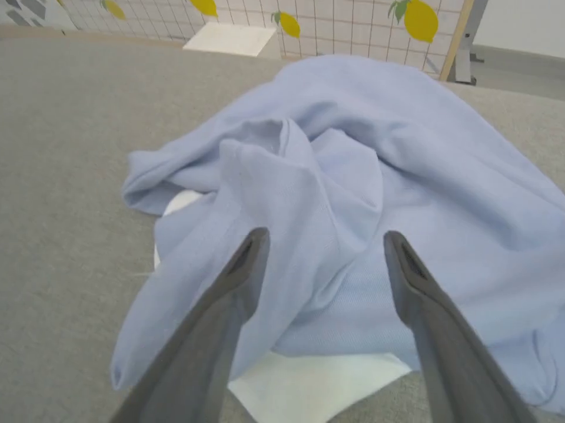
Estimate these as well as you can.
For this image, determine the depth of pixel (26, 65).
Roughly 0.395 m
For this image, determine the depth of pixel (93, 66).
Roughly 0.368 m
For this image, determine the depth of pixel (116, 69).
Roughly 0.355 m
